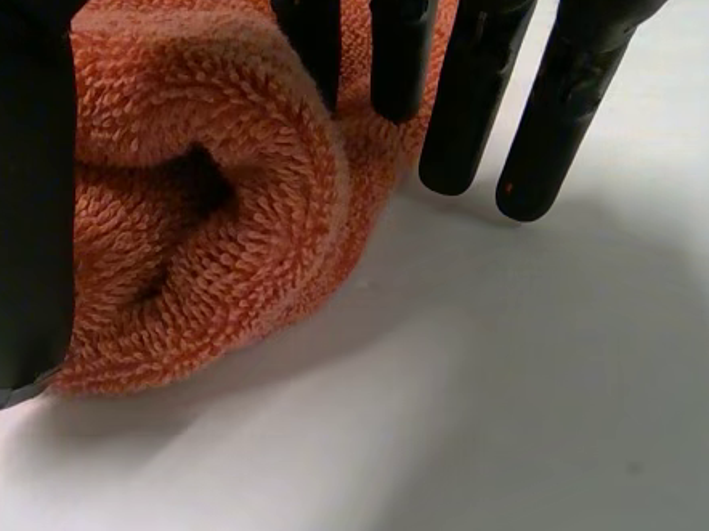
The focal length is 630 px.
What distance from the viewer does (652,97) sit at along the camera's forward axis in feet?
0.724

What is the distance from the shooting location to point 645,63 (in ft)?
0.828

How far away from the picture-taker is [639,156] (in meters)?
0.183

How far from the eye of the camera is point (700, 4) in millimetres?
326

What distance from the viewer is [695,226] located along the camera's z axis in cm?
15.1

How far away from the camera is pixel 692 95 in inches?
8.62

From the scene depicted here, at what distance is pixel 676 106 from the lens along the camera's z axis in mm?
211

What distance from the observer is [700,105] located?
21.1 cm
